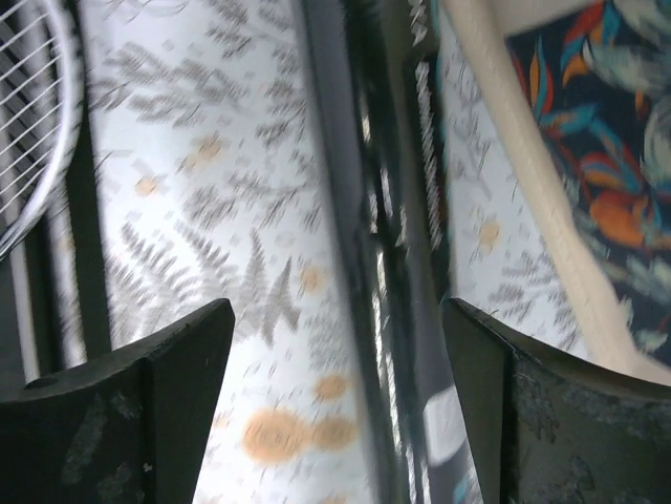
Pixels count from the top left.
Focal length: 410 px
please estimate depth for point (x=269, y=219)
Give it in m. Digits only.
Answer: 0.241
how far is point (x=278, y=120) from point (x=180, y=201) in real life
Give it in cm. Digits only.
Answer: 7.1
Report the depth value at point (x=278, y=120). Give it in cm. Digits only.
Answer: 22.5
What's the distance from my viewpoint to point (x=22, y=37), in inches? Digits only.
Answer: 7.4
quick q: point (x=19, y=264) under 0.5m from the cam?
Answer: yes
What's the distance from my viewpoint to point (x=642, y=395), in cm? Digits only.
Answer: 6.2
